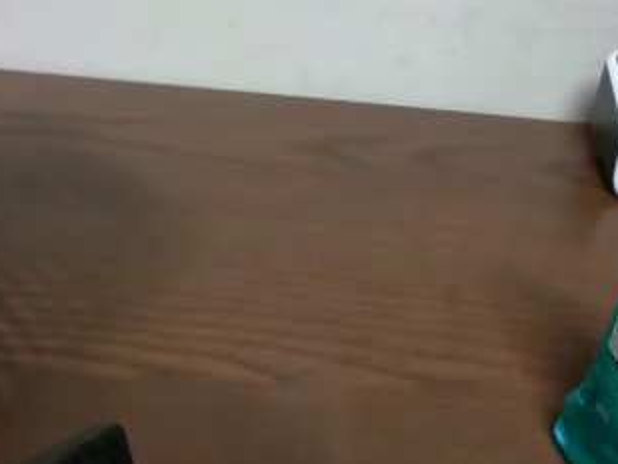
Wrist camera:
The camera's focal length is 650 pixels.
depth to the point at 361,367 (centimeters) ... 33.6
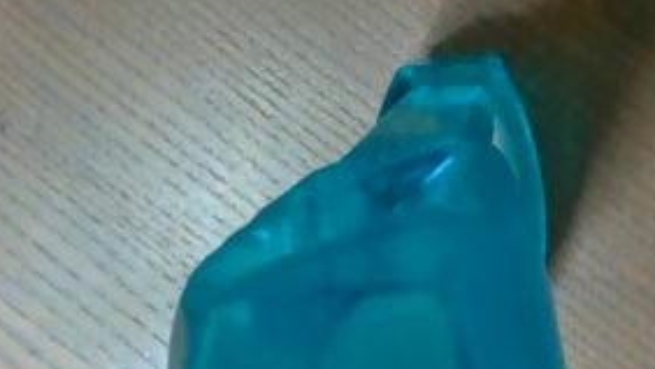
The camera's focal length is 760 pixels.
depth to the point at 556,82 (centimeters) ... 17.4
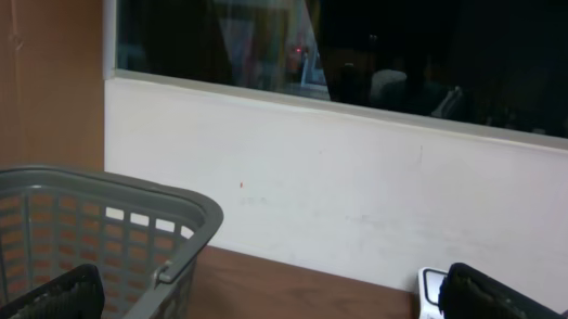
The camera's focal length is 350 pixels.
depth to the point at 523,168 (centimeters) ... 68.8
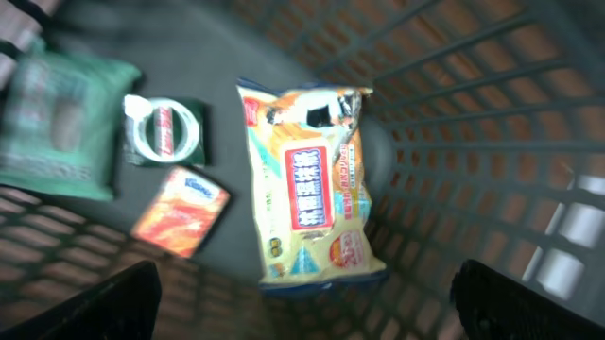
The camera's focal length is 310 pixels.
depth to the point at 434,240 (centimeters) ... 28.6
